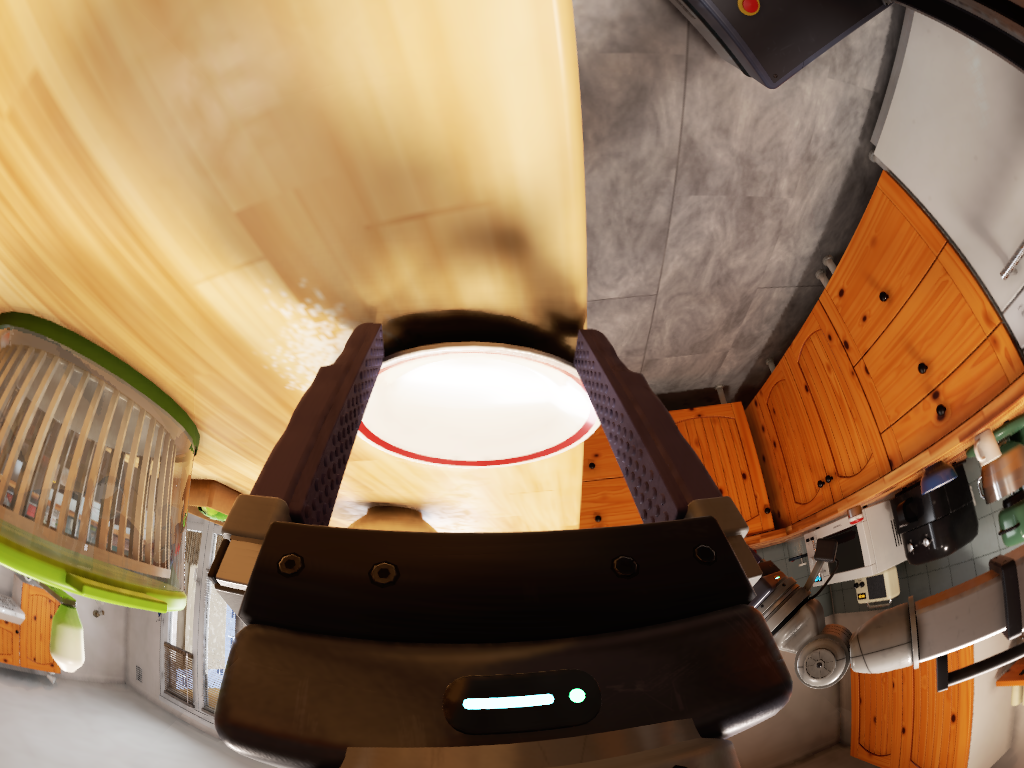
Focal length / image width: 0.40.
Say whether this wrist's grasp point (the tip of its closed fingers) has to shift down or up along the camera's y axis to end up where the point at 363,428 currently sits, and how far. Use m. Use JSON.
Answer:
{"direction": "down", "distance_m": 0.042}

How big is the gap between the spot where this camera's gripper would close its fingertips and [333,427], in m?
0.081

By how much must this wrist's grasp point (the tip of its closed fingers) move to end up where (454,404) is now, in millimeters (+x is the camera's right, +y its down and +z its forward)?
(-19, 28, 57)

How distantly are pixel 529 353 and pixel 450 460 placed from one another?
133 millimetres

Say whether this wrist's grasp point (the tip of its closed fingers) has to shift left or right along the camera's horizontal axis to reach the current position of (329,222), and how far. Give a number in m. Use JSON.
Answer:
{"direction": "left", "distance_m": 0.049}

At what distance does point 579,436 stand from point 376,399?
118mm

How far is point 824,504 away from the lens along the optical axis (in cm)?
123.6

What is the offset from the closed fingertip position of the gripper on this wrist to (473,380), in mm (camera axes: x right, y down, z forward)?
(-6, 15, 36)

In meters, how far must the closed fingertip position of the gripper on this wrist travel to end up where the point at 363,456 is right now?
0.188

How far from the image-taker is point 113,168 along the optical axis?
0.257 feet

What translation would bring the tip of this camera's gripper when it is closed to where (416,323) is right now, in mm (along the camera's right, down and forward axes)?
(-28, -9, 4)

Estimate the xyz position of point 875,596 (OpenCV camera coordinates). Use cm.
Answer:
(158.8, 92.8, 108.0)

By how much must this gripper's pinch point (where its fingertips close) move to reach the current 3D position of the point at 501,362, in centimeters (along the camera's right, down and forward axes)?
(0.8, 0.7, 2.4)

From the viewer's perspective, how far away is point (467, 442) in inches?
10.27

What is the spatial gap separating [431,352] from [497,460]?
0.131 meters

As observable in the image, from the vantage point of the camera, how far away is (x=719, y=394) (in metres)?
2.074

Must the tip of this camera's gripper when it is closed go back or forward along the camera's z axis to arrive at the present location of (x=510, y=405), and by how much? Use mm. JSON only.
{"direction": "forward", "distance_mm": 61}

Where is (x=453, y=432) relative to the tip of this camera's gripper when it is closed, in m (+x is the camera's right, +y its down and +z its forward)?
(-0.024, 0.048, 0.088)

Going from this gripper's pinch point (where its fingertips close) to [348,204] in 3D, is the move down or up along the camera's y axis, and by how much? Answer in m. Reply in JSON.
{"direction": "up", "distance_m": 0.042}

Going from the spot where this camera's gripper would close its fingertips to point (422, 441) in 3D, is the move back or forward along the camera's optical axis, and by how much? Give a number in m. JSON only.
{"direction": "forward", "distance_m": 0.085}
